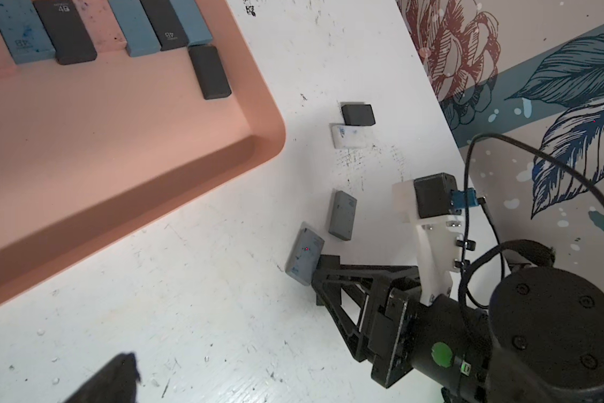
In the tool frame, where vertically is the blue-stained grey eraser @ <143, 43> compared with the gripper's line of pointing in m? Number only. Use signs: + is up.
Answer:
+0.038
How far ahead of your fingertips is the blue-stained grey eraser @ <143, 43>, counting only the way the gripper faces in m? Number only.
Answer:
0.240
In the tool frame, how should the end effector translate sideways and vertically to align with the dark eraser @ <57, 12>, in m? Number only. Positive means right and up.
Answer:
[-0.182, +0.062]
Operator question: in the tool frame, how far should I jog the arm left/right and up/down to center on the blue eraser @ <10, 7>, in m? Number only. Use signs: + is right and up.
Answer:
[-0.202, +0.067]
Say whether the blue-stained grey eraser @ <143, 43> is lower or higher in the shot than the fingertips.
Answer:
higher
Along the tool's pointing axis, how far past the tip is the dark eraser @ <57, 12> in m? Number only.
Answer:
0.216
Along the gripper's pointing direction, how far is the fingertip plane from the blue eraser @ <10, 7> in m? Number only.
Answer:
0.200
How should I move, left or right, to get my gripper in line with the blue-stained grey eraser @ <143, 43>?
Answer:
left
